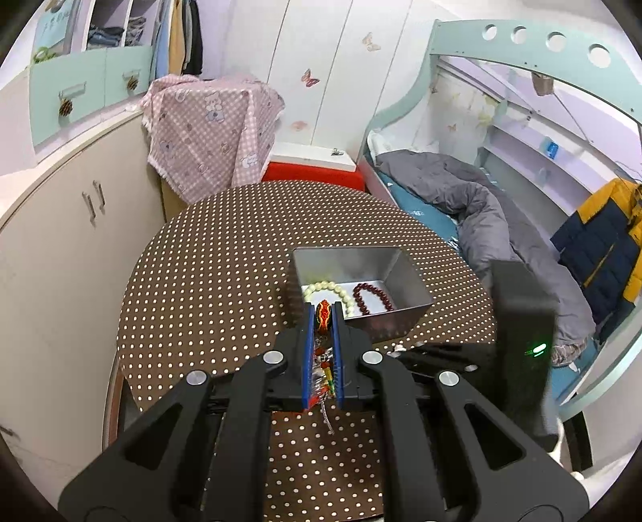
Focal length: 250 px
Where along the depth axis is the point at [309, 112], counting from the camera? Answer: approximately 1.51 meters
Which has the lower depth value, the point at [293, 227] or the point at [232, 292]? Answer: the point at [232, 292]
Estimate how far from the lens the point at [343, 68] is. Answer: approximately 1.32 meters
In this picture, how far from the camera is the point at [411, 113]? Answer: approximately 1.57 meters
Can you measure the point at [341, 155] to the point at [411, 113]? Answer: approximately 0.65 meters
Which is at less depth: the point at [212, 212] or the point at [341, 155]? Answer: the point at [212, 212]
Determine the distance from the point at [293, 227] to the point at [343, 68]. Answer: approximately 1.49 meters
